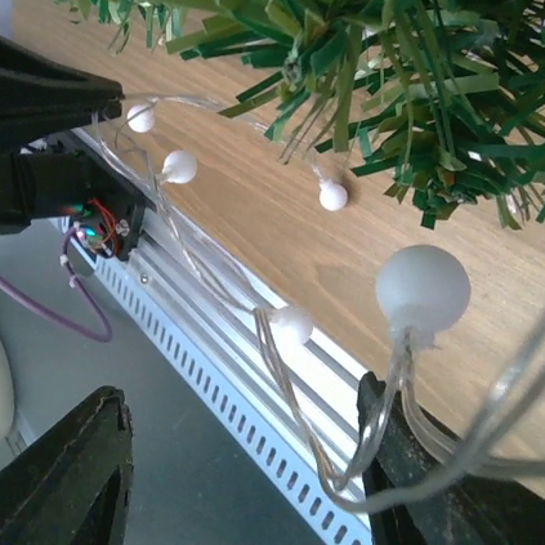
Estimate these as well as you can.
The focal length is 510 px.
- the large bulb at (181,164) distance from lens (cm): 23.4
- hand lateral shift for the large bulb at (181,164) (cm): left by 2.9
